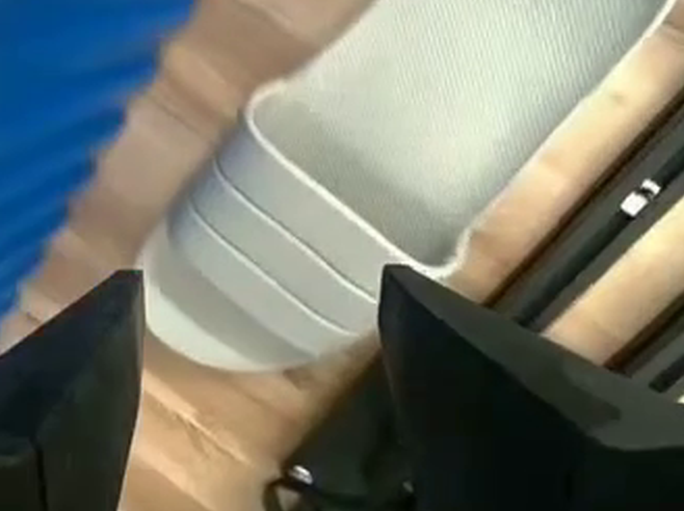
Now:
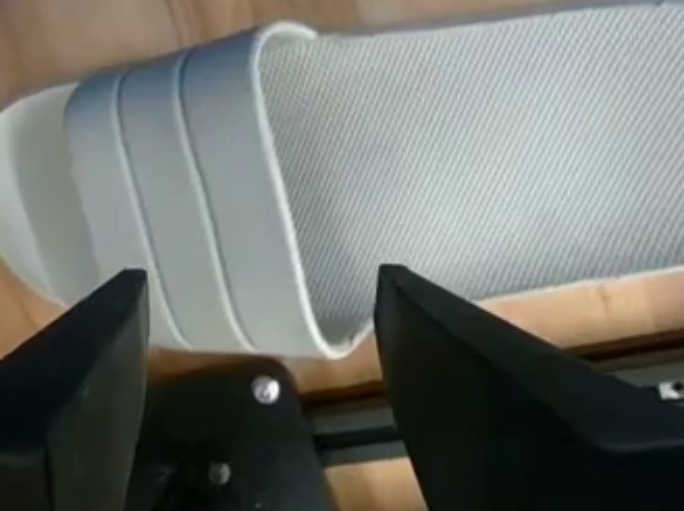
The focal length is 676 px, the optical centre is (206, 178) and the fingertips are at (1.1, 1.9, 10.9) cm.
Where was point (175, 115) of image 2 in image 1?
[234, 194]
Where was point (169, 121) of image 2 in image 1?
[233, 201]
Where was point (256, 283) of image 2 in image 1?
[357, 260]
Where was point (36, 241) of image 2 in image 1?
[212, 335]
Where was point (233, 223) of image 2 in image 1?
[314, 232]
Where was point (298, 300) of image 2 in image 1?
[391, 253]
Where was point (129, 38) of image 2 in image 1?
[177, 162]
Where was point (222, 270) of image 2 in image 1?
[331, 267]
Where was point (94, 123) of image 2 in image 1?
[191, 233]
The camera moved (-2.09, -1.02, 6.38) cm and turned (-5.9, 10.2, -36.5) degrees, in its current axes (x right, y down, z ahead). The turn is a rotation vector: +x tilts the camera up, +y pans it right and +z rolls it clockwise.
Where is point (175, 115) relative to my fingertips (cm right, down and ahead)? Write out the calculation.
In image 1: (234, 194)
Lens distortion: small
Without the rotation = (234, 194) rotated by (5.9, -10.2, 36.5) degrees = (127, 105)
Disparity in x = 127 - 175 = -48 px
Pixels from centre = 127 - 206 = -79 px
Depth = (focal length × move right - pixels from centre × move ahead) / disparity = (676 × (-2.09) - (-79) × 6.38) / (-48) = (-1412.84 - (-504.02)) / (-48) = -908.82 / (-48) = 18.9 cm
Right of the camera = (x - centre x) × depth / focal length = (175 - 206) × 18.9 / 676 = -0.9 cm
Down from the camera = (y - centre y) × depth / focal length = (115 - 178) × 18.9 / 676 = -1.8 cm
Offset = (right, down, depth) - fingertips = (-0.9, -1.8, 18.9) - (1.1, 1.9, 10.9) = (-2.0, -3.7, 8.0) cm
Between the fingers? no
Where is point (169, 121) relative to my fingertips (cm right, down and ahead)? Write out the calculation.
In image 1: (233, 201)
Lens distortion: small
Without the rotation = (233, 201) rotated by (5.9, -10.2, 36.5) degrees = (122, 110)
Disparity in x = 122 - 169 = -47 px
Pixels from centre = 122 - 206 = -84 px
Depth = (focal length × move right - pixels from centre × move ahead) / disparity = (676 × (-2.09) - (-84) × 6.38) / (-47) = (-1412.84 - (-535.92)) / (-47) = -876.92 / (-47) = 18.7 cm
Right of the camera = (x - centre x) × depth / focal length = (169 - 206) × 18.7 / 676 = -1.0 cm
Down from the camera = (y - centre y) × depth / focal length = (121 - 178) × 18.7 / 676 = -1.6 cm
Offset = (right, down, depth) - fingertips = (-1.0, -1.6, 18.7) - (1.1, 1.9, 10.9) = (-2.1, -3.5, 7.8) cm
Between the fingers? no
